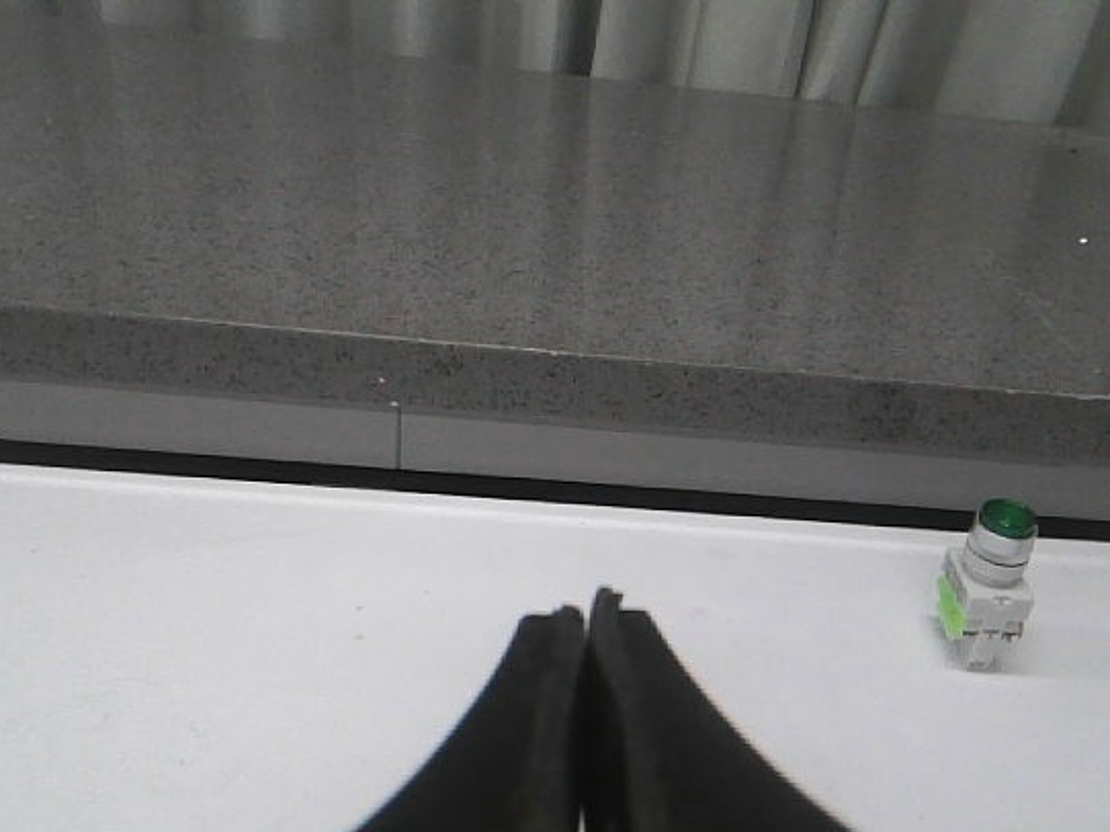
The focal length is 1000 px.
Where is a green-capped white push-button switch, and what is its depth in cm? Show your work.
Position in the image: (990, 583)
Edge pixels: (939, 580), (1028, 586)
Apparent span = sqrt((1028 - 939)**2 + (586 - 580)**2) = 89 px
True span ~ 4.0 cm
Depth = focal length * true span / apparent span = 1000 * 4.0 / 89 = 44.9 cm
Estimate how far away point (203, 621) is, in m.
0.457
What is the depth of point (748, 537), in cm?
55.3
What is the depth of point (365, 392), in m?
0.518
